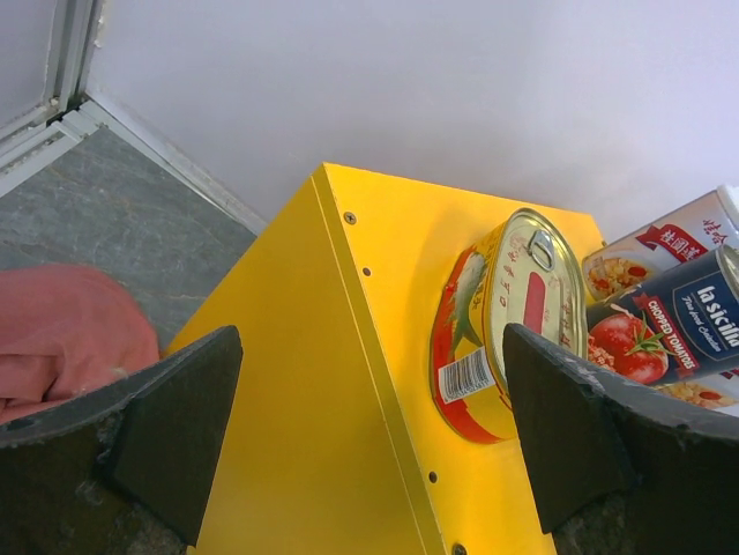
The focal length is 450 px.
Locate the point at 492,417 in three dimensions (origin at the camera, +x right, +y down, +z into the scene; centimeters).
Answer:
(5.2, 6.3, 20.1)

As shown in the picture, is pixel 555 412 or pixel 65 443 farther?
pixel 555 412

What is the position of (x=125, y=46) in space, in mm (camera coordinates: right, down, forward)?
(-299, -274, 531)

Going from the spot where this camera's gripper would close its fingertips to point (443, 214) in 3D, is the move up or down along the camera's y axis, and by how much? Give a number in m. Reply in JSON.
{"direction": "up", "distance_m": 0.061}

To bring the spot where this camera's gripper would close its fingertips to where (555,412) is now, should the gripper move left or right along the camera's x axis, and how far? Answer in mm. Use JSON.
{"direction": "right", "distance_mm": 44}

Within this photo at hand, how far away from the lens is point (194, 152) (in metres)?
0.60

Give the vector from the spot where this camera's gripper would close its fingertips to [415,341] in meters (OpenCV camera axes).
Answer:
(0.022, 0.014, 0.082)

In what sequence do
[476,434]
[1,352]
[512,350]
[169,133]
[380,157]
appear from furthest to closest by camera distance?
[169,133]
[380,157]
[1,352]
[476,434]
[512,350]

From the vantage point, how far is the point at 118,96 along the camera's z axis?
582mm

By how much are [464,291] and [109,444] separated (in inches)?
7.27

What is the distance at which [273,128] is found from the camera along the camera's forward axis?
1.778ft

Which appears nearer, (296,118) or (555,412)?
(555,412)

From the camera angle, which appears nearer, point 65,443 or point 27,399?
point 65,443

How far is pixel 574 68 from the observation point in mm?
406

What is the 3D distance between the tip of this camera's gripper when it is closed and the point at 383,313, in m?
0.08

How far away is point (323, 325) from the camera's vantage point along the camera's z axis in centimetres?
24.9

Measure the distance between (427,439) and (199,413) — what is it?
0.400 ft

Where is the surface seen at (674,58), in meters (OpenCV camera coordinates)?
(0.253, -0.185, 0.378)

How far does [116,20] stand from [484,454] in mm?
593

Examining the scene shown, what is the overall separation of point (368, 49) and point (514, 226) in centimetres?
28.3

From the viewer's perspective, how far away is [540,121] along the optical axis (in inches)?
17.52

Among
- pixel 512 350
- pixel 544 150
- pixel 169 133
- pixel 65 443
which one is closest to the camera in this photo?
pixel 65 443

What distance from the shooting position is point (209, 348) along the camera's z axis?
123mm

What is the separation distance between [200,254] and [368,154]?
0.811 ft

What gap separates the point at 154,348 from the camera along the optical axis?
435 mm

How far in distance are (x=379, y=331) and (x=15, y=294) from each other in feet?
1.10

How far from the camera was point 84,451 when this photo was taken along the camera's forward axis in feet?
0.23
